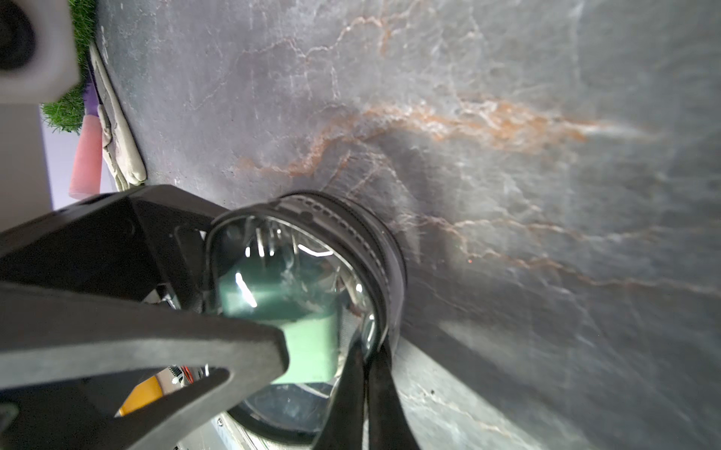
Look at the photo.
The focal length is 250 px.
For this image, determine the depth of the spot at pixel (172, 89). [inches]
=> 7.5 inches
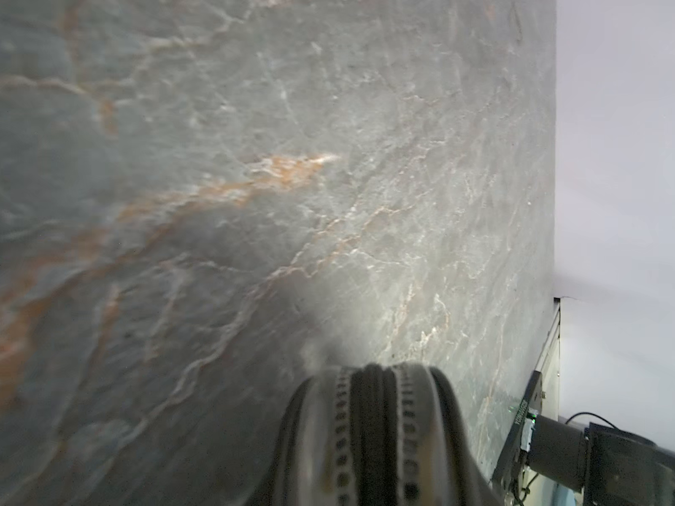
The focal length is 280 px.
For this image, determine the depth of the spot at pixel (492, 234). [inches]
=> 9.6 inches
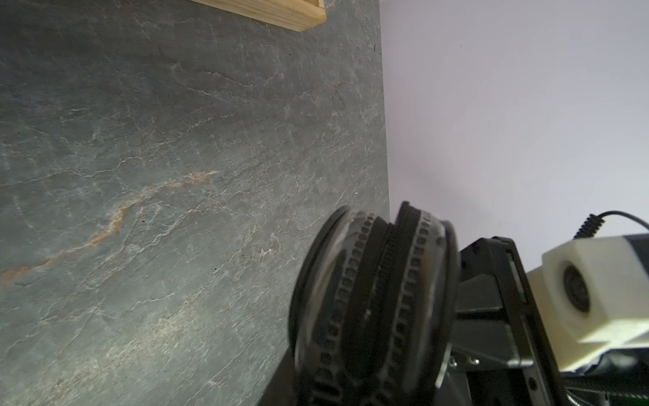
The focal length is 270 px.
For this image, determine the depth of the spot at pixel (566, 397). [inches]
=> 4.6 inches
